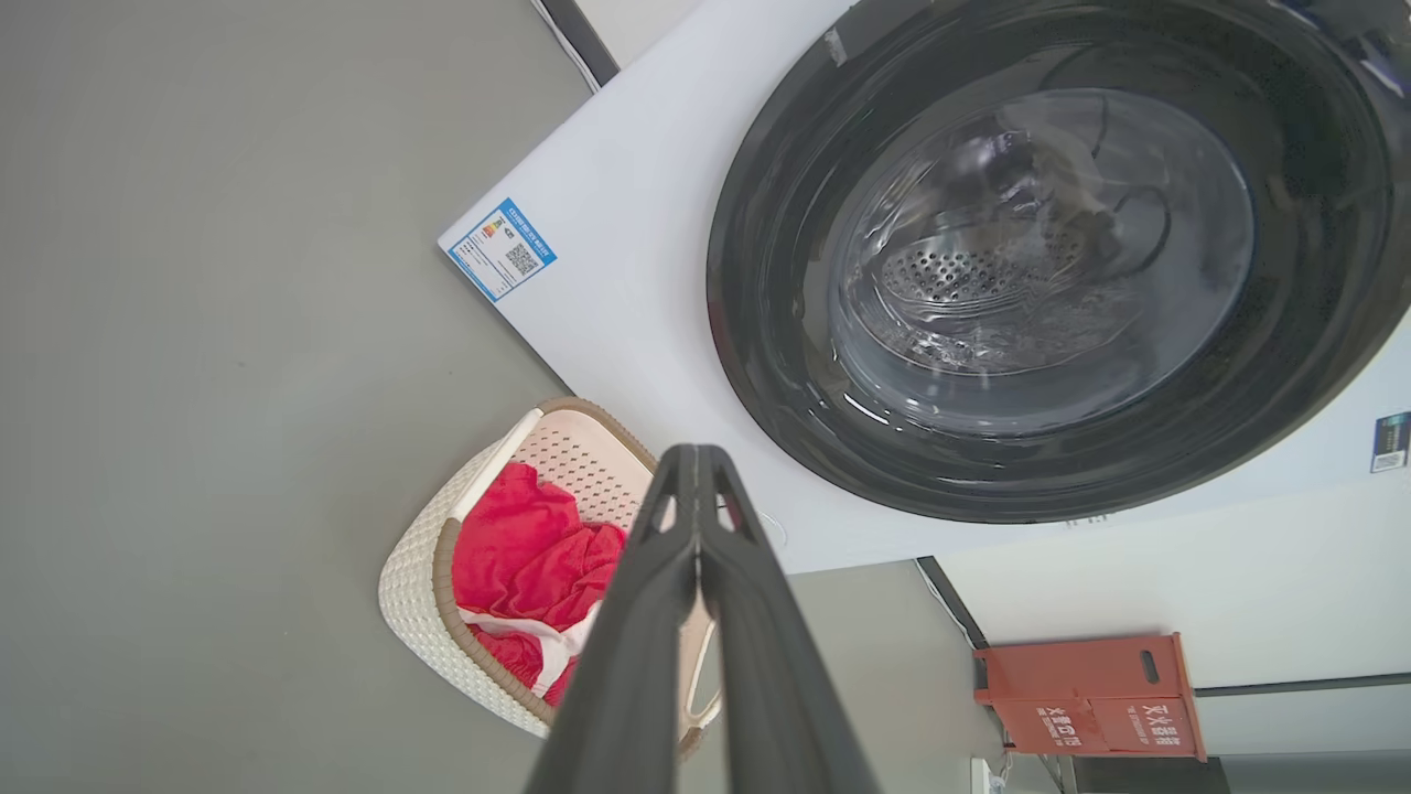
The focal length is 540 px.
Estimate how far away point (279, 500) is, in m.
0.410
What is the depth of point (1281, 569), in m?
1.163
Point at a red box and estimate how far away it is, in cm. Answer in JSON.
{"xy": [1089, 698], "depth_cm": 142.8}
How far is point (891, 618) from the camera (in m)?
1.233
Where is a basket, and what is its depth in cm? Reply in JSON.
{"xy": [566, 439], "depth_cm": 52.6}
